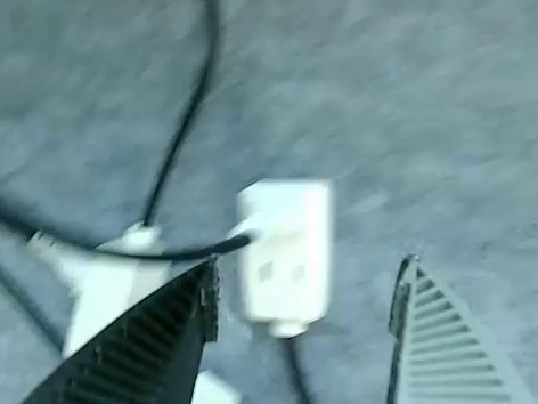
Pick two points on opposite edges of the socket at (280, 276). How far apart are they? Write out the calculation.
Actual size ≈ 6.7 cm
Edges: (280, 179), (280, 337)
Apparent size = 337 - 179 = 158 px
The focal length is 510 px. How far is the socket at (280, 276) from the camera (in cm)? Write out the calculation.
Depth = focal length × actual size / apparent size = 510 × 6.7 / 158 = 21.6 cm
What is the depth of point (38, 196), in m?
0.248
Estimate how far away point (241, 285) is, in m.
0.222
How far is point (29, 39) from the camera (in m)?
0.244
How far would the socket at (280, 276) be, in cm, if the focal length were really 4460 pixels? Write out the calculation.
Depth = focal length × actual size / apparent size = 4460 × 6.7 / 158 = 189.1 cm
